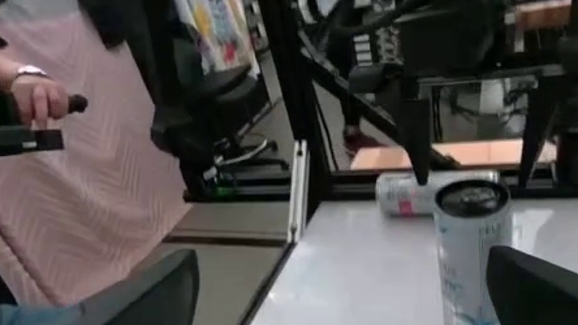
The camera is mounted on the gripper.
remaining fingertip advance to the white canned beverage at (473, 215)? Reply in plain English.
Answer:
Approximately 187 mm.
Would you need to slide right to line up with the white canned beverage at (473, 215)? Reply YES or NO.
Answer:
YES
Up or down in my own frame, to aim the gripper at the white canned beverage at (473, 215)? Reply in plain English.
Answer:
It's down in the gripper's frame.
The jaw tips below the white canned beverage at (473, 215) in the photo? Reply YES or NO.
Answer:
YES.
